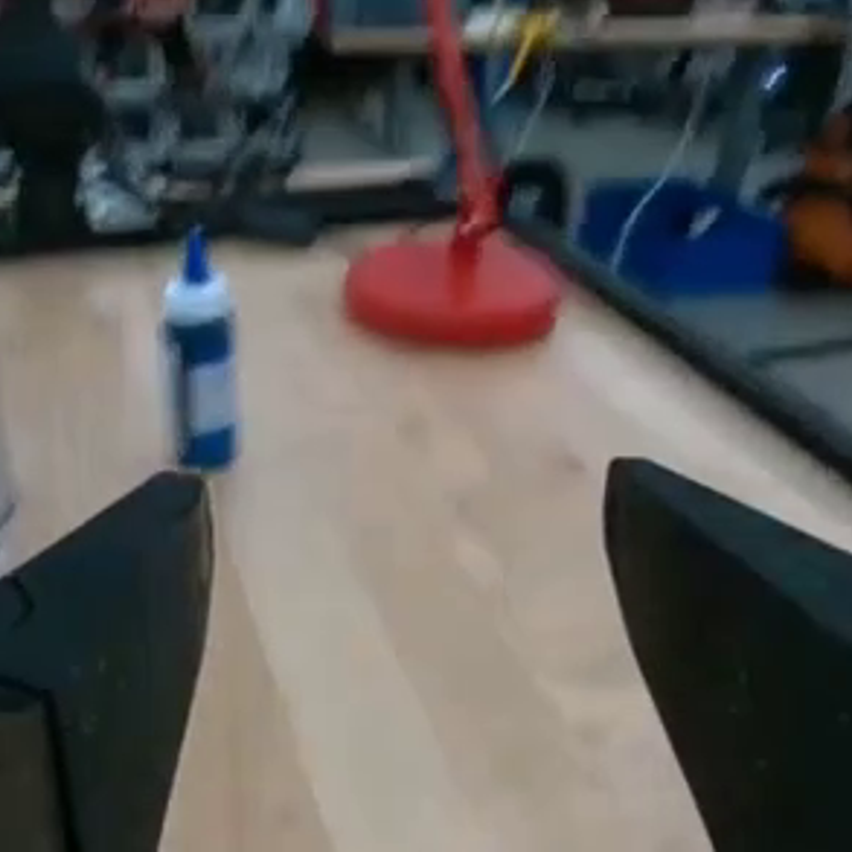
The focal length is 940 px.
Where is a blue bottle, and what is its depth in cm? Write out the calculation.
Location: (196, 300)
Edges: (192, 234), (206, 469)
Size in the image = sqrt((206 - 192)^2 + (469 - 234)^2) = 235 px
Real size ≈ 11.9 cm
Depth = focal length * real size / size in the image = 940 * 11.9 / 235 = 47.6 cm
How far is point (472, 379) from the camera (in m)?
0.57
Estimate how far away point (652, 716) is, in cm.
34.1
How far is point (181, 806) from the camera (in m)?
0.31
